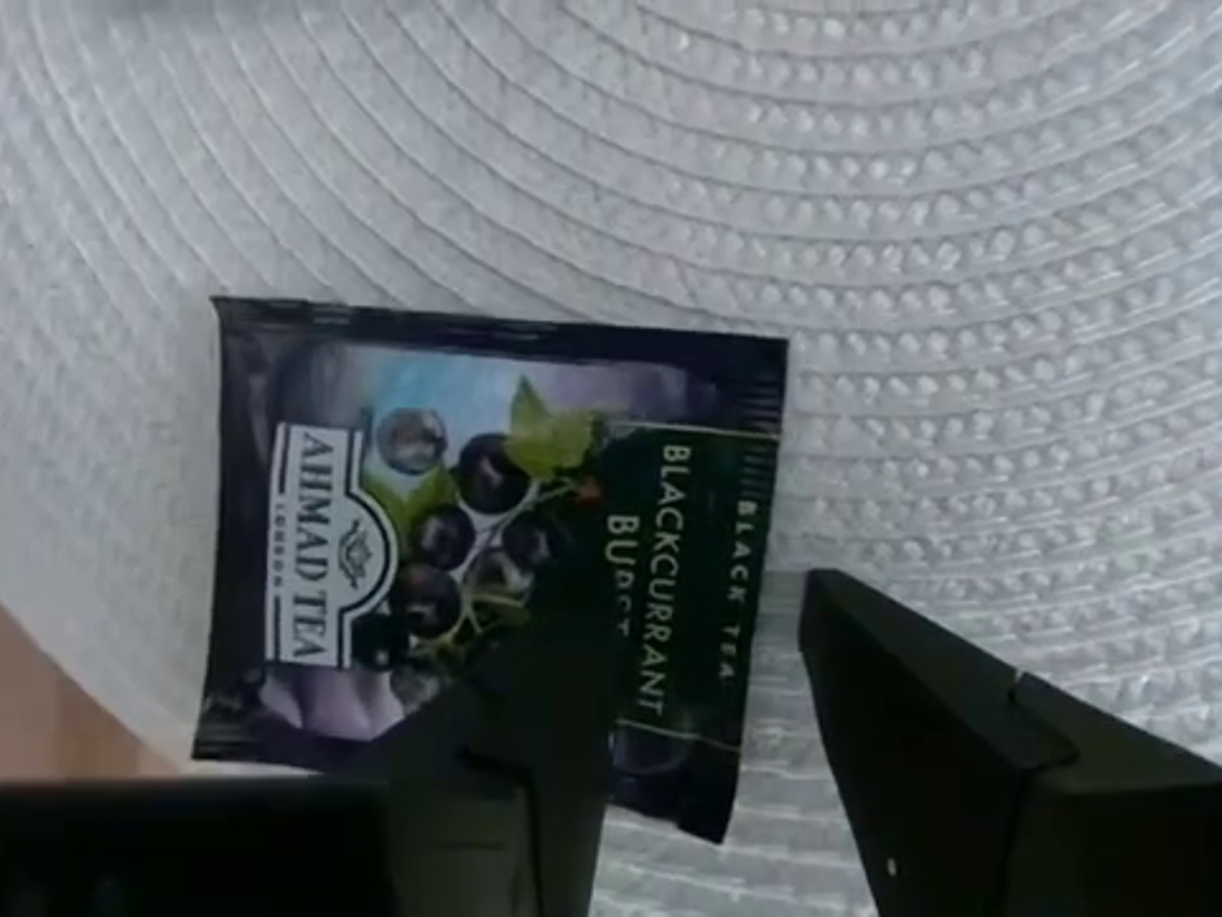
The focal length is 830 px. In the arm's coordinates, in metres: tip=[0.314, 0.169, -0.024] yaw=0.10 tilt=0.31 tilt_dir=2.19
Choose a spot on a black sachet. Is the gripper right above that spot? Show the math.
Black sachet: at (487, 592)
Going straight down, the gripper lands at: (726, 601)
Error right in the image ≈ -0.027 m
Error up in the image ≈ 0.005 m
Image right, in the arm's axes = (cos(yaw), sin(yaw)) = (cos(0.10), sin(0.10)) = (0.995, 0.100)
Image up, in the arm's axes = (-sin(yaw), cos(yaw)) = (-0.100, 0.995)
Move = error right × image right + error up × image up = -0.027 × (0.995, 0.100) + 0.005 × (-0.100, 0.995) = (-0.027, 0.002) m
Goal = tip + move = (0.314, 0.169) + (-0.027, 0.002) = (0.287, 0.171) m
Length of the move = √((-0.027)² + 0.002²) = 0.027 m
Lined up (within 0.02 m)? 0.027 ≥ 0.02, so no
